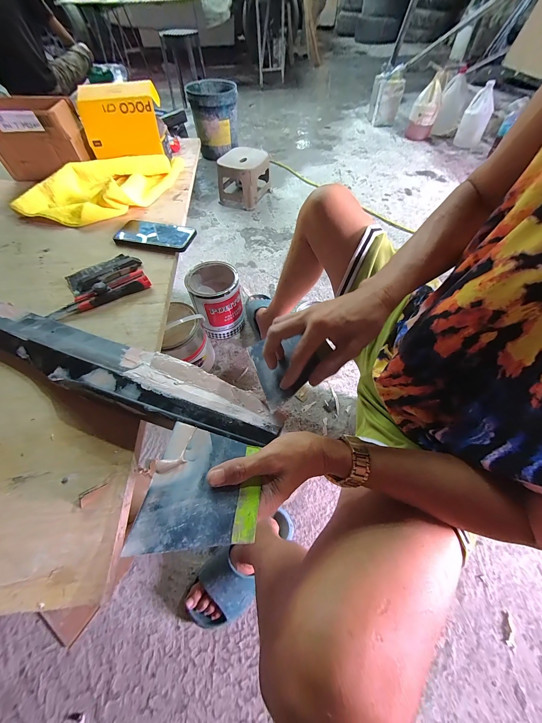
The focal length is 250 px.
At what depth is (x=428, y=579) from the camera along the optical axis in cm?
22.3

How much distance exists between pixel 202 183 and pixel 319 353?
5.486 ft

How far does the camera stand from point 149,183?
65.8cm

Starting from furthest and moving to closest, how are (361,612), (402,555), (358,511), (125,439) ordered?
(125,439) → (358,511) → (402,555) → (361,612)

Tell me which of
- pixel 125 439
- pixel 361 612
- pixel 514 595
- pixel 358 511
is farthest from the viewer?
pixel 514 595

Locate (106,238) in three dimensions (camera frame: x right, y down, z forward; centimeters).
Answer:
(-36.4, -27.0, 54.1)

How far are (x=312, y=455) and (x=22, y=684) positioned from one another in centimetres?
79.0

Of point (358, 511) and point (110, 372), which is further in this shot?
point (110, 372)

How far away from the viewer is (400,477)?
0.853 ft

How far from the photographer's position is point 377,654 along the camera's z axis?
0.174 metres

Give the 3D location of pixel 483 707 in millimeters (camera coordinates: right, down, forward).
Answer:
(392, 639, 468)

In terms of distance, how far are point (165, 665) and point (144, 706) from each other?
0.193 ft

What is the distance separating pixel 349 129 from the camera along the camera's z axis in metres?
1.945

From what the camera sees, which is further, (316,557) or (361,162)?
(361,162)

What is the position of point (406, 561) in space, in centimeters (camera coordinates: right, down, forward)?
(12.1, 18.1, 22.8)

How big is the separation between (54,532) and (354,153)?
227.7 centimetres

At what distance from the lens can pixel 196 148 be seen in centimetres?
82.8

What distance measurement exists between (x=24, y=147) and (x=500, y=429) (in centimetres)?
111.2

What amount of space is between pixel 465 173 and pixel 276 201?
118.7 centimetres

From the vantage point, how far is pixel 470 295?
233mm

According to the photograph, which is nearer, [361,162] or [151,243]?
[151,243]

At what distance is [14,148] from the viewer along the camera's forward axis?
622 mm

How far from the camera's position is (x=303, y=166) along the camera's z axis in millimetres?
1586
